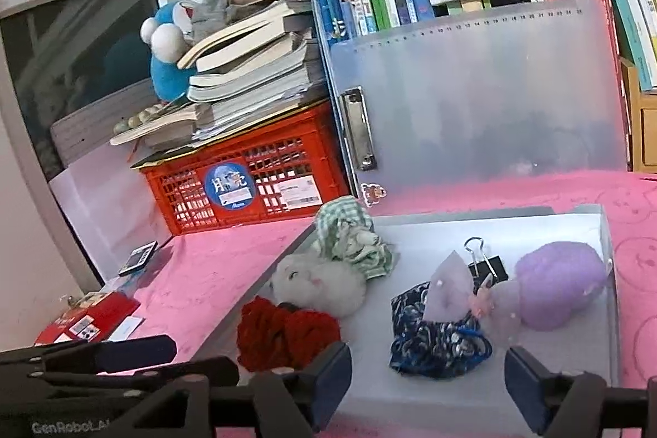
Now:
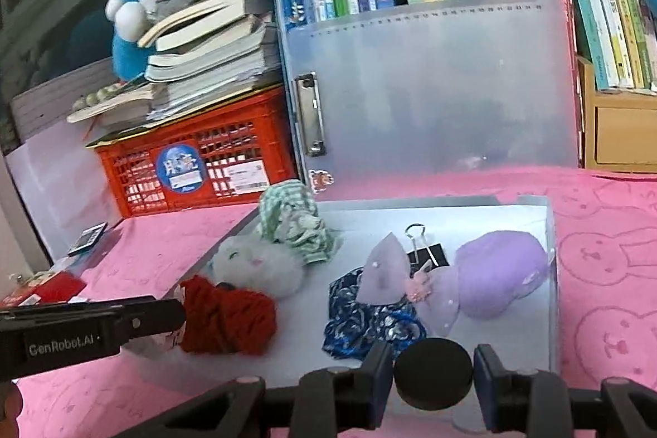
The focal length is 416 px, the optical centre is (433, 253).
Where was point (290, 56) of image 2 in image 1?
[334, 72]
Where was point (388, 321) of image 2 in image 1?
[455, 338]
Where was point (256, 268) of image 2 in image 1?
[317, 288]
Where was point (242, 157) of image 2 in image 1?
[292, 173]
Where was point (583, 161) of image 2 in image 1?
[631, 164]
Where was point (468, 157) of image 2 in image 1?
[519, 165]
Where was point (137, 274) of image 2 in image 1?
[192, 293]
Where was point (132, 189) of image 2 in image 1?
[180, 207]
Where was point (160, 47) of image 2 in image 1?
[200, 67]
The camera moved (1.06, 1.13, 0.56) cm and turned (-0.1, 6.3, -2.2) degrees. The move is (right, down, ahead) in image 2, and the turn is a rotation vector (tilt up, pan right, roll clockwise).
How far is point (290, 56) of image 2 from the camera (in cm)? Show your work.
Match in image 1: (334, 72)
Lens distortion: too large to triangulate
Depth by eye ≈ 43.8 cm
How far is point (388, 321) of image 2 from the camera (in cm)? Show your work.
Match in image 1: (455, 338)
Lens distortion: small
Corrected for the turn = (455, 338) rotated by (0.1, -6.3, 2.2) degrees = (406, 337)
Shift in x = 406 - 388 = 18 px
Pixels from centre = 406 - 433 = -27 px
Depth = (focal length · move right - pixels from centre · move ahead) / shift = (416 · 1.06 - (-27) · 0.56) / 18 = (440.96 - (-15.12)) / 18 = 456.08 / 18 = 25.3 cm
